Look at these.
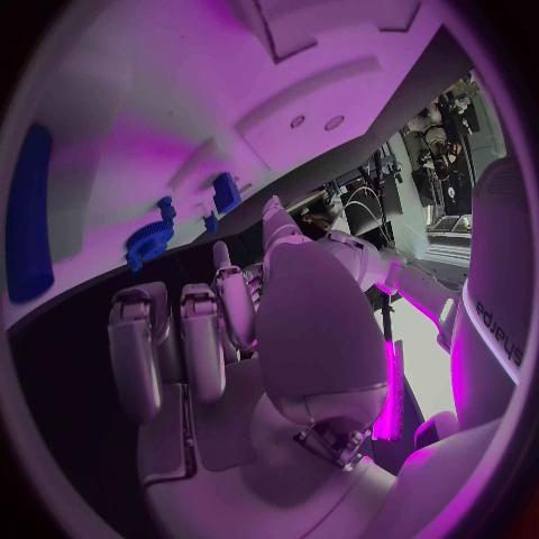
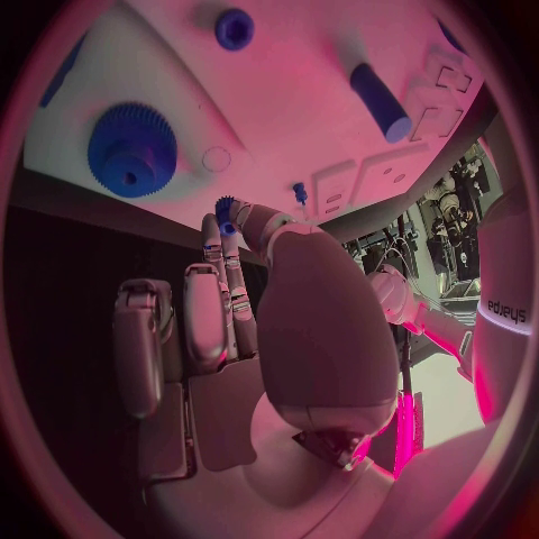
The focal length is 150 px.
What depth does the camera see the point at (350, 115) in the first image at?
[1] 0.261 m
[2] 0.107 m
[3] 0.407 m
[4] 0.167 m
[2] 0.107 m
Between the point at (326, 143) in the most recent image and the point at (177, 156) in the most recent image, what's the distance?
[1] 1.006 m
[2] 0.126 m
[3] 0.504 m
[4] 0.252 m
[2] 0.126 m
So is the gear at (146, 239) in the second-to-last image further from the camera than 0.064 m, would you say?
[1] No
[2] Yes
[2] Yes
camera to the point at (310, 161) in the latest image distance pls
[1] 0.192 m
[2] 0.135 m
[2] 0.135 m
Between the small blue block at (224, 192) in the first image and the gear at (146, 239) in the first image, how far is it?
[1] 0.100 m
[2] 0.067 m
[1] 0.100 m
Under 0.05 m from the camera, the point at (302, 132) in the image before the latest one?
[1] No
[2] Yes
[1] No
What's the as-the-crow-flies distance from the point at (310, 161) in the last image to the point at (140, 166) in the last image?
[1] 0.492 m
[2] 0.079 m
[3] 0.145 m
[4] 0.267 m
[3] 0.145 m
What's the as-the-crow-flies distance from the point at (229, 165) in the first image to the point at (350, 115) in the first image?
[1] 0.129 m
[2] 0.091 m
[1] 0.129 m
